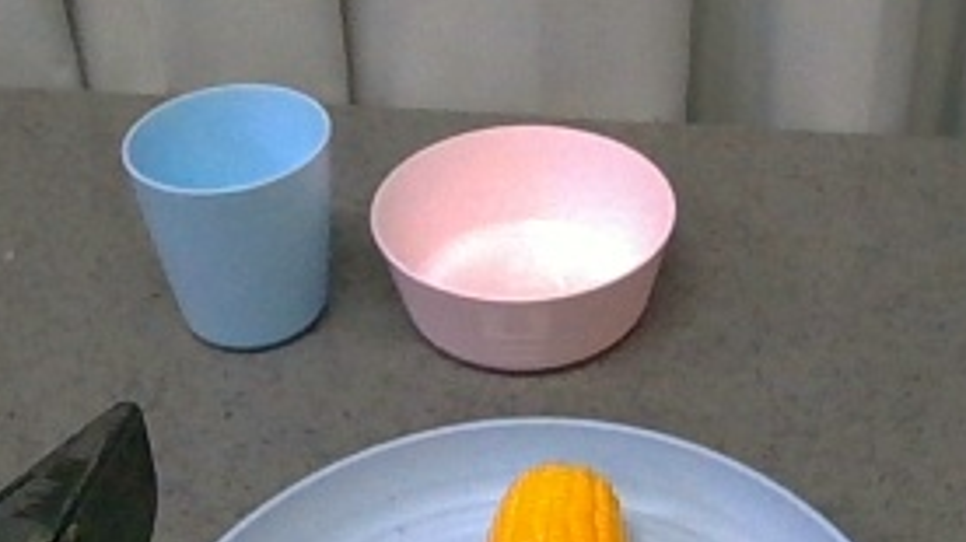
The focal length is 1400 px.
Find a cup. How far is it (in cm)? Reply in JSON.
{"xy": [208, 204], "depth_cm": 50.3}
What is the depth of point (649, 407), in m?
0.521
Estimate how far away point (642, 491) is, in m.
0.457
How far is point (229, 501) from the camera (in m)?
0.482
